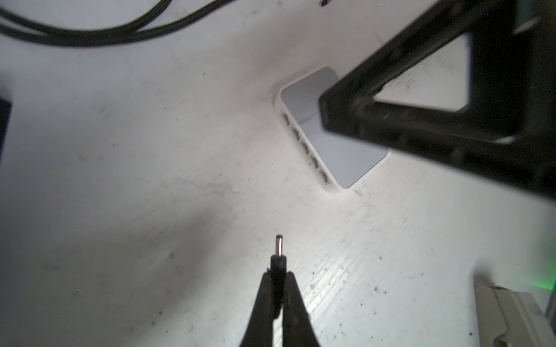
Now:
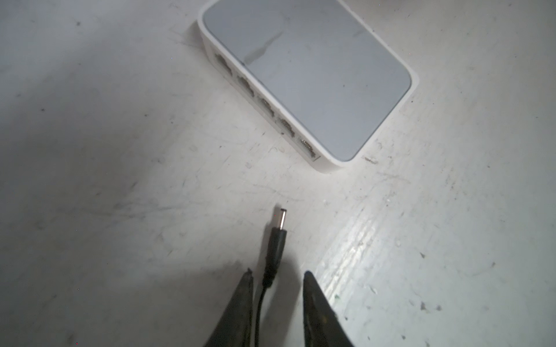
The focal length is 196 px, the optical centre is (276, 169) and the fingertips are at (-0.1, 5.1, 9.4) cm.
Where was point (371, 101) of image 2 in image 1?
[362, 158]
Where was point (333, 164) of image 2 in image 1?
[337, 188]
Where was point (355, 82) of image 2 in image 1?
[356, 146]
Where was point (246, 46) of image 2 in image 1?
[301, 114]
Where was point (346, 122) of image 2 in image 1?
[347, 167]
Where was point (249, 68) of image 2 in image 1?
[300, 125]
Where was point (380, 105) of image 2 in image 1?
[368, 161]
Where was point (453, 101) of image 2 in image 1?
[413, 168]
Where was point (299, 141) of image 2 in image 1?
[320, 171]
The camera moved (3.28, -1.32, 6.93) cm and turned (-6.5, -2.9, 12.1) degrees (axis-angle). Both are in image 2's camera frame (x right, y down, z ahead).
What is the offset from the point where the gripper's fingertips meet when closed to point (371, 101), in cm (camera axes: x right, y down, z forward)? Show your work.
Same point in image 1: (362, 158)
Lens distortion: small, but non-square pixels can throw off triangulation
Depth ≈ 9.9 cm
Right of the camera ≈ 4.8 cm
Down from the camera ≈ -3.2 cm
From the fingertips = (right, down, depth) - fingertips = (4.8, -3.2, 9.9) - (-0.1, 5.1, 9.4) = (4.9, -8.3, 0.5) cm
If I closed now, would that point be between the fingertips? no
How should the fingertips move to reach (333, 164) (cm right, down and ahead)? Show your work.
Same point in image 1: (337, 188)
Lens distortion: small
Corrected for the turn = (337, 188) rotated by (6.5, 2.9, -12.1) degrees = (348, 152)
Shift in x = 348 - 333 = 15 px
Pixels from centre = 348 - 276 = 72 px
Depth = (focal length · move right - pixels from centre · move ahead) / shift = (196 · 3.28 - 72 · 6.93) / 15 = (642.88 - 498.96) / 15 = 143.92 / 15 = 9.6 cm
Right of the camera = (x - centre x) · depth / focal length = (333 - 276) · 9.6 / 196 = 2.8 cm
Down from the camera = (y - centre y) · depth / focal length = (164 - 169) · 9.6 / 196 = -0.2 cm
From the fingertips = (right, down, depth) - fingertips = (2.8, -0.2, 9.6) - (-0.1, 5.1, 9.4) = (2.9, -5.3, 0.2) cm
If I closed now, would that point be between the fingertips? no
